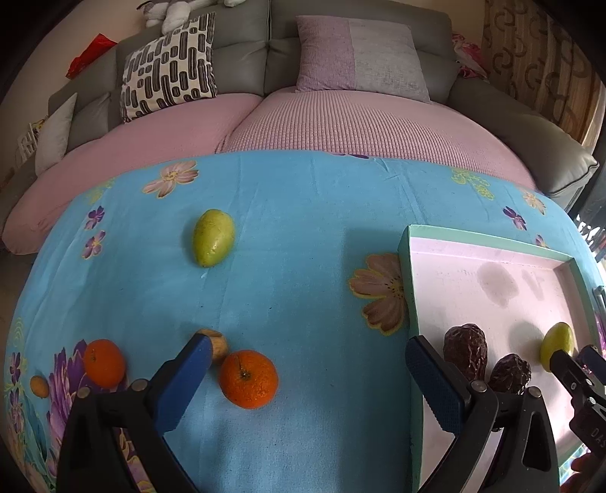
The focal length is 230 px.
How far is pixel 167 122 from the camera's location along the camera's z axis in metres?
0.42

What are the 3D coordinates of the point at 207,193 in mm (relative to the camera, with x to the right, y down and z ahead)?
(-112, -84, 236)

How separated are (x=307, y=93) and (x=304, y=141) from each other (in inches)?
11.78

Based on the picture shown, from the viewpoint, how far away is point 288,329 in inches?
6.02

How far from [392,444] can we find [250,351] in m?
0.11

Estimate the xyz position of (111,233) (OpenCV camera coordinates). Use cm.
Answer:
(-23.5, -4.1, 20.4)

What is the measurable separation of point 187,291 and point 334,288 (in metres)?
0.12

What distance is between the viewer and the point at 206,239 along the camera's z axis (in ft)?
0.55

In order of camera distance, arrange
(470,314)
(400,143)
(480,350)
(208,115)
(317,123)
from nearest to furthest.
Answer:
(480,350), (470,314), (400,143), (317,123), (208,115)

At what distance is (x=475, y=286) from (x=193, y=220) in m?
0.27

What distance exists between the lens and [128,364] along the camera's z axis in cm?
12.9

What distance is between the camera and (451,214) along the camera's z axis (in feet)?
0.72

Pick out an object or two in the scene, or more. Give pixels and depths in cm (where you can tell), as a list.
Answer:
- pink cover (341, 125): 34.4 cm
- small orange fruit (39, 386)
- tan nut-like fruit (218, 343): 12.9 cm
- tray (413, 288): 13.3 cm
- green fruit (213, 238): 17.0 cm

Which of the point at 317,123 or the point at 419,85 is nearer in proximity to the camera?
the point at 317,123

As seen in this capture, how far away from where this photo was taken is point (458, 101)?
21.42 inches

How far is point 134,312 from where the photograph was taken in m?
0.15

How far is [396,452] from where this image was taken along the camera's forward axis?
101 millimetres

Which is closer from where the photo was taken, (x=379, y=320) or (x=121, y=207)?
(x=379, y=320)
